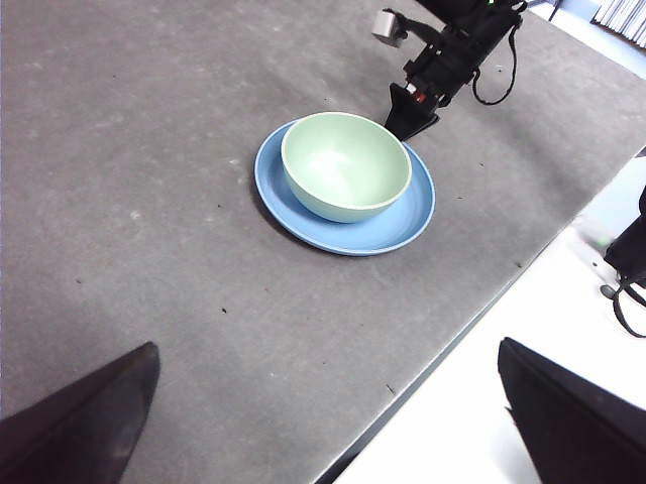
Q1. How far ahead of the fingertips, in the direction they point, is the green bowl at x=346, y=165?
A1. About 43.3 centimeters.

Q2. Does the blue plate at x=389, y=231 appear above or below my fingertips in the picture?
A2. The blue plate at x=389, y=231 appears above the fingertips in the picture.

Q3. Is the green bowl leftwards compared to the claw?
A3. No

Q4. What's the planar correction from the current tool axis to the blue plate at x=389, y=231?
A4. Shift 6.1 centimeters to the right and 8.9 centimeters down.

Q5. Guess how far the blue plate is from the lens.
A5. Close to 48.8 centimeters.

